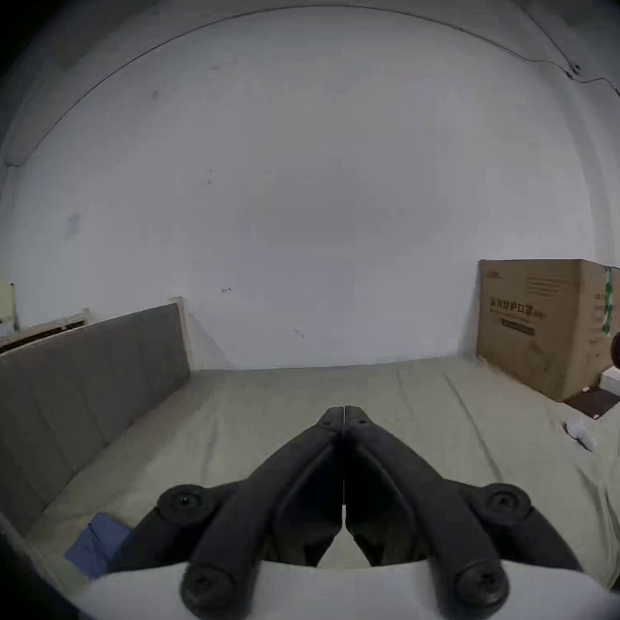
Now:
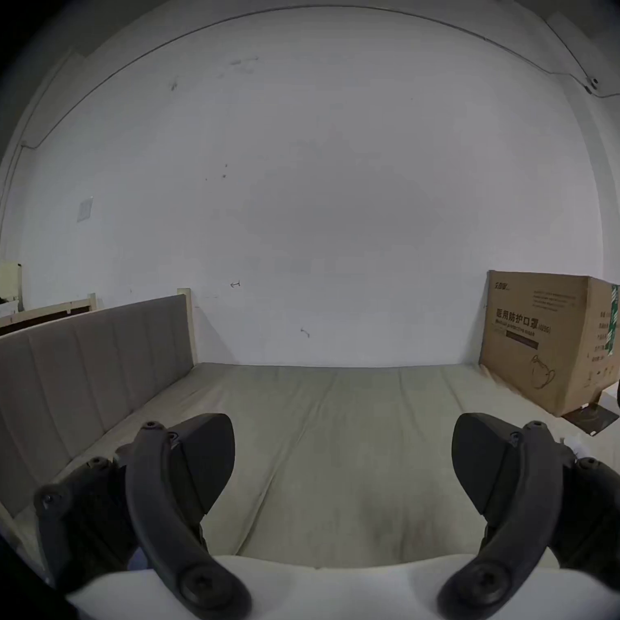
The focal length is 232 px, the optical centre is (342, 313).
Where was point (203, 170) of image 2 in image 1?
[188, 177]
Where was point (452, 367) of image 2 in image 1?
[449, 359]
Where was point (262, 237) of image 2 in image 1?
[250, 241]
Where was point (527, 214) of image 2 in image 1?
[516, 201]
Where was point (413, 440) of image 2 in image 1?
[413, 435]
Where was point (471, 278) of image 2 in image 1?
[462, 270]
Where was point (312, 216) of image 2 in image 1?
[299, 217]
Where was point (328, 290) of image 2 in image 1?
[319, 290]
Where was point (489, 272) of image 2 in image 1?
[480, 262]
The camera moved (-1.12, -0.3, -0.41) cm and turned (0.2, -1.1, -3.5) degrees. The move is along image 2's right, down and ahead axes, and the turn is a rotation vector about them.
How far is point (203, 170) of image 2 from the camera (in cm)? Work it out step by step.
In image 1: (188, 177)
Lens distortion: too large to triangulate
Estimated depth: about 89.8 cm
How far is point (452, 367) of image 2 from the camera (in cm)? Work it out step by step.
In image 1: (449, 359)
Lens distortion: too large to triangulate
Estimated depth: about 105.3 cm
